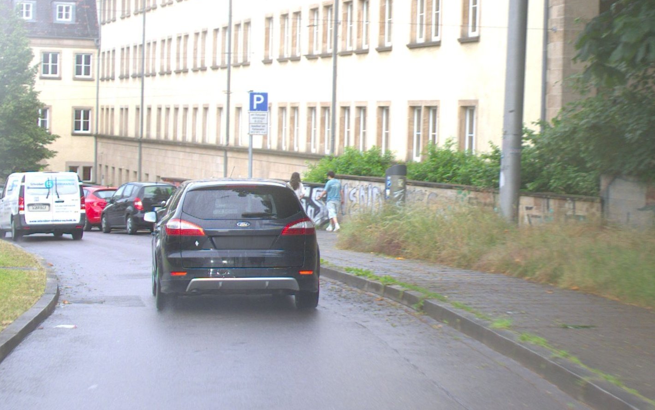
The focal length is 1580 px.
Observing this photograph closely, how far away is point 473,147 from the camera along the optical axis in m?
47.6

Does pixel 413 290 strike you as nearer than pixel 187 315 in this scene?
No

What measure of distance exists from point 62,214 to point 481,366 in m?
30.8

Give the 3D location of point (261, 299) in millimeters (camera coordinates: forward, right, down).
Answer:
(17186, -713, 1019)

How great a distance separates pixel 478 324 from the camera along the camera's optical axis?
583 inches

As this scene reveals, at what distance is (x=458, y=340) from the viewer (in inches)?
567

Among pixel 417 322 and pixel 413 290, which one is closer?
pixel 417 322

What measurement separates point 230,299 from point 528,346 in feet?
17.8

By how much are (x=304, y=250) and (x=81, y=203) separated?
26530 millimetres

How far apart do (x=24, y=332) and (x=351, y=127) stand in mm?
44926

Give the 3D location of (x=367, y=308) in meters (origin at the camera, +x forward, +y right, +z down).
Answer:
(18.09, 0.46, 1.17)

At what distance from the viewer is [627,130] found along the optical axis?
33.5 m

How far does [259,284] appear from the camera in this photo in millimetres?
16404

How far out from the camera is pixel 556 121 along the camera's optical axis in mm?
39928

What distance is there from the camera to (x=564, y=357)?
11.5 m

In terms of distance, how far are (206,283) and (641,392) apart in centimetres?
719

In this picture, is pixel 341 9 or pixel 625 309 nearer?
pixel 625 309

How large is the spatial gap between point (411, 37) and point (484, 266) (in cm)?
3012

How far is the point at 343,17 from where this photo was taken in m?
61.0

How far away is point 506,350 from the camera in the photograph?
13.2 metres

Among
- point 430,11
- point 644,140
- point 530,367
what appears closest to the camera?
point 530,367

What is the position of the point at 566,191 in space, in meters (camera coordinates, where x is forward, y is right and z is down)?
(36.46, 5.52, -0.30)

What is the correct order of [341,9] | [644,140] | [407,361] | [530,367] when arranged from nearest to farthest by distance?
[530,367] → [407,361] → [644,140] → [341,9]
